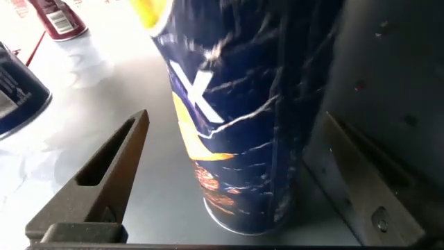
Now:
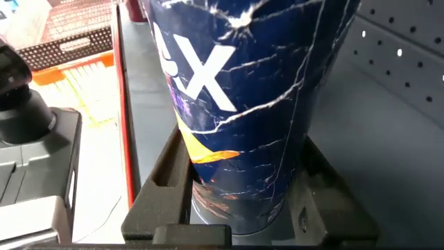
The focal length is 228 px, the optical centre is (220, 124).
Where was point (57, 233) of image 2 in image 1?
out of view
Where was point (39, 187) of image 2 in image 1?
out of view
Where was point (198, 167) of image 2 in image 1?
on the gripper
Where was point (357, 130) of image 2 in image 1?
hidden
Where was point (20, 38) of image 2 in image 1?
out of view
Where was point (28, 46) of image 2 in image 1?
out of view
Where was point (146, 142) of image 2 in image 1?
out of view
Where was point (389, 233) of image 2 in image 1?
out of view
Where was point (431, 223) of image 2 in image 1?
out of view
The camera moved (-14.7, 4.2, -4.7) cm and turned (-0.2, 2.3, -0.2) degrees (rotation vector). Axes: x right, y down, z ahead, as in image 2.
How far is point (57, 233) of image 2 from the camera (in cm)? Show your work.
In image 1: out of view, so can't triangulate
Estimated depth ~ 30.2 cm
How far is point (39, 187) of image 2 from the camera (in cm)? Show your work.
In image 1: out of view, so can't triangulate
Estimated depth ~ 33.9 cm
